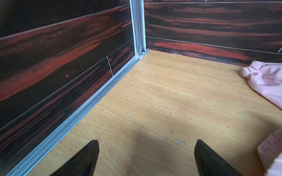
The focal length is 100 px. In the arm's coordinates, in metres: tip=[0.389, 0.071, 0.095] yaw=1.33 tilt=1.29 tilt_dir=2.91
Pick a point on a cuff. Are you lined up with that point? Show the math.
Cuff: at (249, 71)
Where the gripper would land, going straight down: (147, 170)
Gap right in the picture ≈ 0.288 m
Gap up in the picture ≈ 0.194 m
Picture right, in the arm's axes = (cos(yaw), sin(yaw)) = (cos(1.33), sin(1.33)) = (0.238, 0.971)
Picture up, in the arm's axes = (-sin(yaw), cos(yaw)) = (-0.971, 0.238)
Move = gap right · picture right + gap up · picture up = 0.288 · (0.238, 0.971) + 0.194 · (-0.971, 0.238) = (-0.120, 0.326) m
Goal = tip + move = (0.389, 0.071) + (-0.120, 0.326) = (0.269, 0.397) m
Distance to move = √((-0.120)² + 0.326²) = 0.347 m
Lined up (within 0.02 m)? 0.347 ≥ 0.02, so no
